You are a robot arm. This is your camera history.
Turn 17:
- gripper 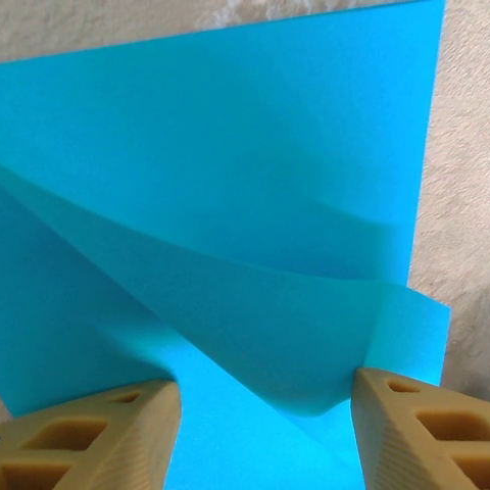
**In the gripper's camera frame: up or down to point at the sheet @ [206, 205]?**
Up

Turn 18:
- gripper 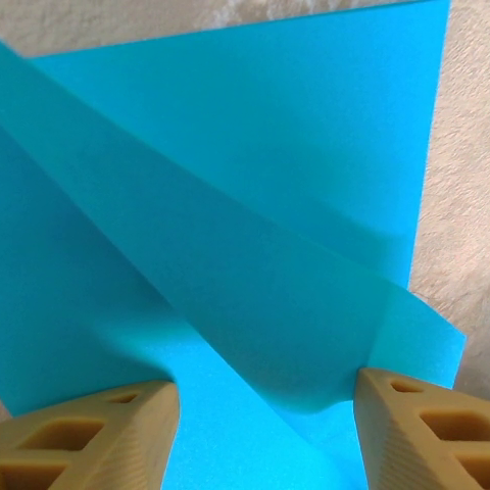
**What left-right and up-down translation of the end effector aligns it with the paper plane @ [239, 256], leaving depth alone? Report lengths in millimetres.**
Left by 4 millimetres and up by 35 millimetres

